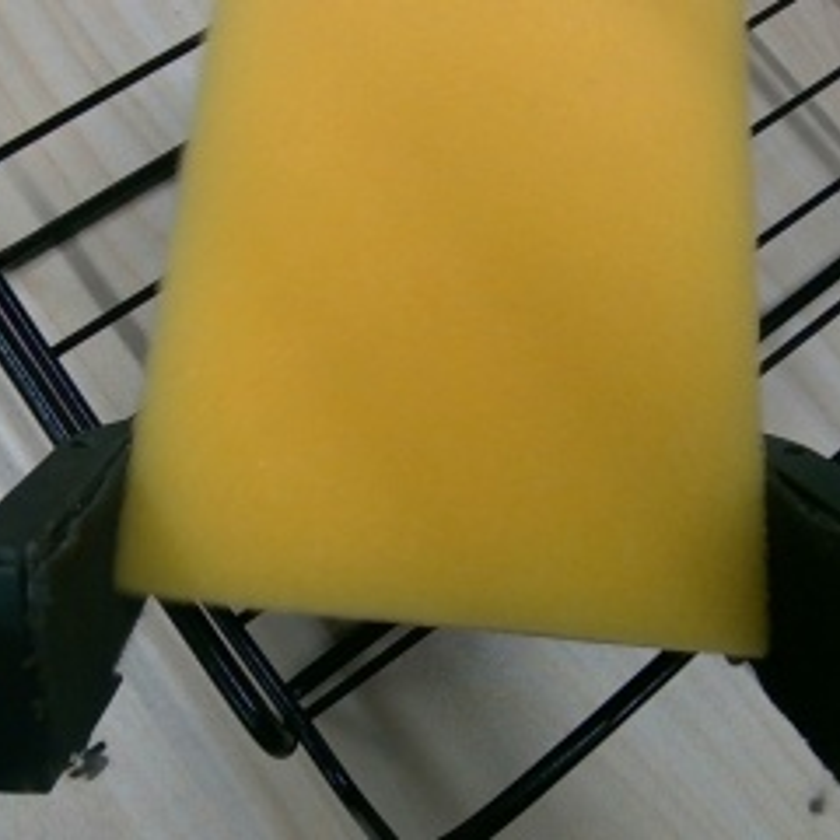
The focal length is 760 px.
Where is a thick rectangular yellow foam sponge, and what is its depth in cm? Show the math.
Pixel: (446, 428)
Edges: (159, 327), (754, 327)
Size in pixels = 754 - 159 = 595 px
Actual size ~ 6.2 cm
Distance from the camera = focal length * actual size / size in pixels = 760 * 6.2 / 595 = 7.9 cm
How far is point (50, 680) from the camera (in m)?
0.068
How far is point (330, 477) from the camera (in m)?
0.077
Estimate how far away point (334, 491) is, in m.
0.077
